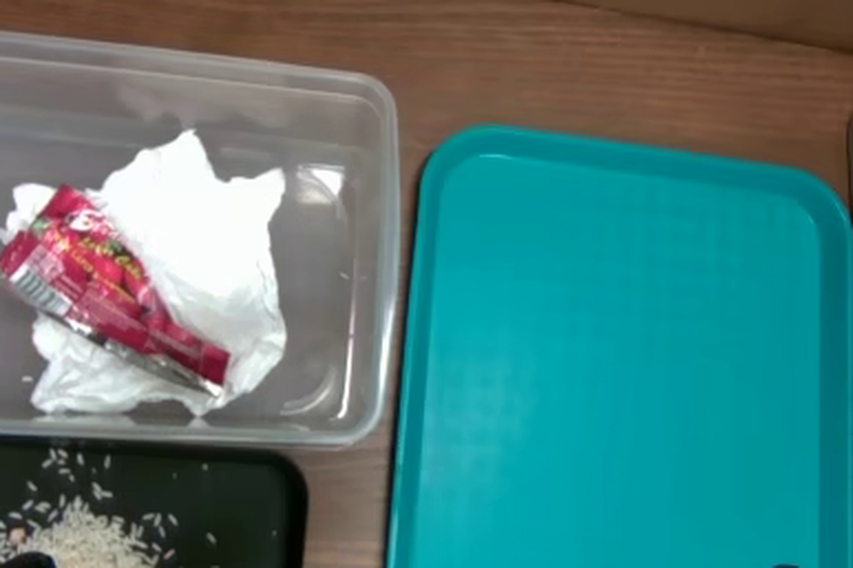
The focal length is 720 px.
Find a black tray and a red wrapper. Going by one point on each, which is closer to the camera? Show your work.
Black tray: pixel (235, 491), depth ≈ 42.3 cm
Red wrapper: pixel (67, 268), depth ≈ 37.8 cm
Comparison: 37.8 < 42.3
Closer to the camera: red wrapper
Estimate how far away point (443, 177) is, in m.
0.46
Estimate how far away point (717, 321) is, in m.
0.48
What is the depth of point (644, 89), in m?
0.50
